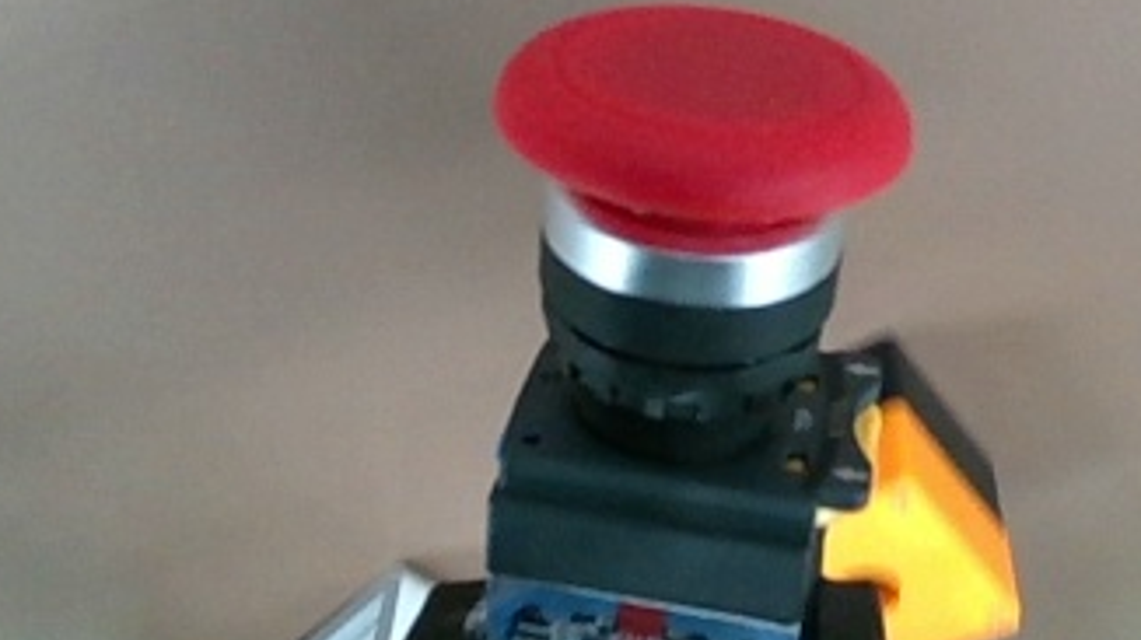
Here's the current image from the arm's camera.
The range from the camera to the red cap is 0.122 meters.
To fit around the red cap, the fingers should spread 0.038 meters.
